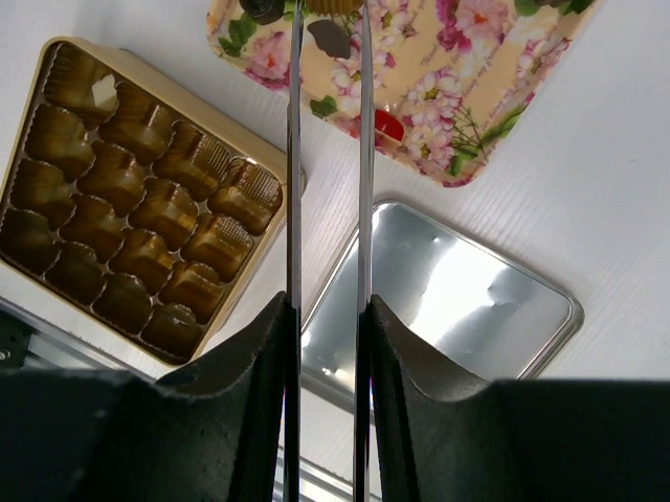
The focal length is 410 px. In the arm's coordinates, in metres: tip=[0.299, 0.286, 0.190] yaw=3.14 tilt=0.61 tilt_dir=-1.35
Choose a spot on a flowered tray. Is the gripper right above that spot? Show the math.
Flowered tray: pixel (462, 65)
Where the gripper would land: (367, 213)
Offset right in the picture ≈ 0.060 m
Offset up in the picture ≈ 0.102 m
Picture right, in the arm's axes = (cos(yaw), sin(yaw)) = (cos(3.14), sin(3.14)) = (-1.000, 0.002)
Picture up, in the arm's axes = (-sin(yaw), cos(yaw)) = (-0.002, -1.000)
Move = offset right · picture right + offset up · picture up = 0.060 · (-1.000, 0.002) + 0.102 · (-0.002, -1.000) = (-0.060, -0.102) m
Goal = tip + move = (0.299, 0.286) + (-0.060, -0.102) = (0.239, 0.184) m
Length of the move = √((-0.060)² + (-0.102)²) = 0.118 m
Lined up (within 0.02 m)? 0.118 ≥ 0.02, so no
